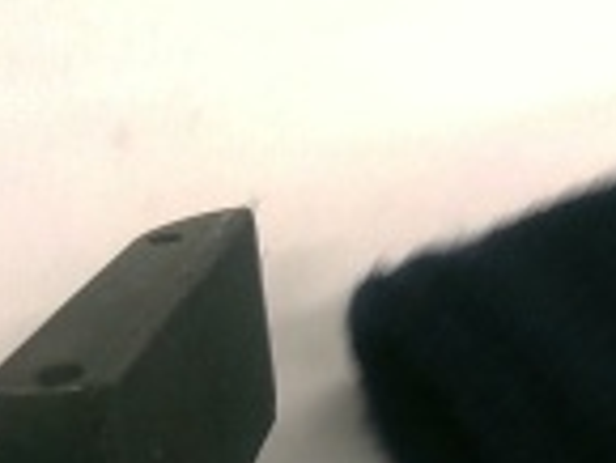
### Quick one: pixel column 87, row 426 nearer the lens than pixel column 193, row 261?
Yes

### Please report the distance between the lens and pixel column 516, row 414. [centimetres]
Maybe 12.2 cm.

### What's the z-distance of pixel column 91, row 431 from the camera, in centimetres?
Pixel column 91, row 431 sits about 7.6 cm away.

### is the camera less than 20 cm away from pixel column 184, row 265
Yes

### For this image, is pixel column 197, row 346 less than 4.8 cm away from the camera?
No

